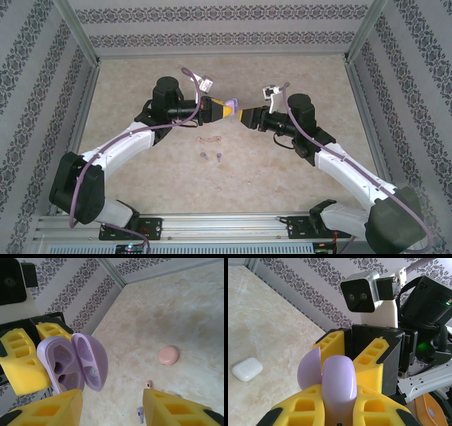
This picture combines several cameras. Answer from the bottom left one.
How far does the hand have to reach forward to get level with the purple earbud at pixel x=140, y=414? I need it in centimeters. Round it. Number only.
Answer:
14
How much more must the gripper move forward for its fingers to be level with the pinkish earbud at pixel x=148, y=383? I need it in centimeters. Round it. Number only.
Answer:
19
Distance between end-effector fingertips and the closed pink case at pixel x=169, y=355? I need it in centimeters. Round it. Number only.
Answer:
28
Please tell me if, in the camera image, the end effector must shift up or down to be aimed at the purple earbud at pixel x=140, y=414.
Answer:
down
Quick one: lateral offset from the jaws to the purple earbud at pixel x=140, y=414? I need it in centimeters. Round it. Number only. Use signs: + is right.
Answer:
7
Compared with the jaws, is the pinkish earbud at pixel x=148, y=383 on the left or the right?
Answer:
right
